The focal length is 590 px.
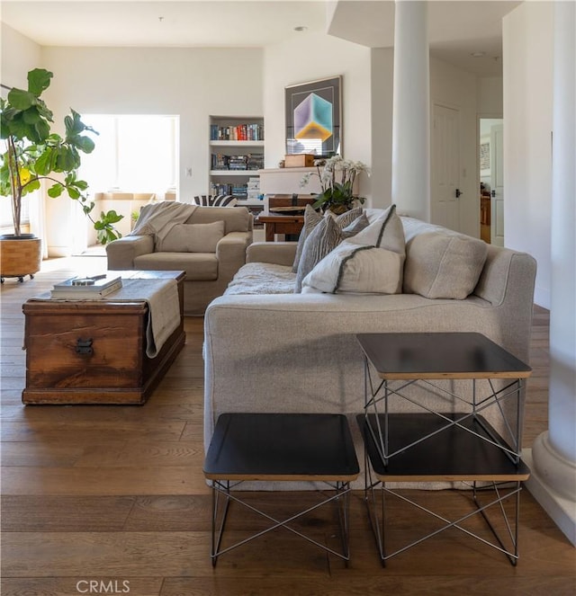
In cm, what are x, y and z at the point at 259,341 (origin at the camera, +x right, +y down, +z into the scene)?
(-9, 13, 179)

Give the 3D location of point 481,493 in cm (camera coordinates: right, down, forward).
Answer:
(60, 61, 183)

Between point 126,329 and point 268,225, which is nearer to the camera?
point 126,329

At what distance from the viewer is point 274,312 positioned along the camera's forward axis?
1.79 m

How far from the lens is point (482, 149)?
10.4 meters

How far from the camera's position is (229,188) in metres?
8.73

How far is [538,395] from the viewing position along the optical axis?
2.68 m

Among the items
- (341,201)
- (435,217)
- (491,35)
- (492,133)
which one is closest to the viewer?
(341,201)

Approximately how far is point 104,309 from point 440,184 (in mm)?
5701

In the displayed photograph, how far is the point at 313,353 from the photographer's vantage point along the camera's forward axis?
180 cm

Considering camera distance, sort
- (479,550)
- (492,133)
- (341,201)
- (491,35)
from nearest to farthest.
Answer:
1. (479,550)
2. (341,201)
3. (491,35)
4. (492,133)

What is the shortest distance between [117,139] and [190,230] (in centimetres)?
658

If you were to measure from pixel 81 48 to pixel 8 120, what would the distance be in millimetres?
3420

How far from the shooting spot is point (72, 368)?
267 centimetres

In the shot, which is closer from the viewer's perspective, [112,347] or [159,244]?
[112,347]

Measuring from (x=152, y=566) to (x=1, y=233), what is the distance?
713 centimetres

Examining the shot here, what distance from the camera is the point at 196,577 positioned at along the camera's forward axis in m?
1.43

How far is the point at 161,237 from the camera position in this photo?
16.4 ft

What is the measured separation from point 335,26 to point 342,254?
178 inches

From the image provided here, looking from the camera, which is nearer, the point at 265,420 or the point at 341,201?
the point at 265,420

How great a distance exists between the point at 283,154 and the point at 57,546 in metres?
6.84

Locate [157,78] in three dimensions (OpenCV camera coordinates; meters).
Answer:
(-1.87, -3.15, 8.41)

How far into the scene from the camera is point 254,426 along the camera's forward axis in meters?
1.67
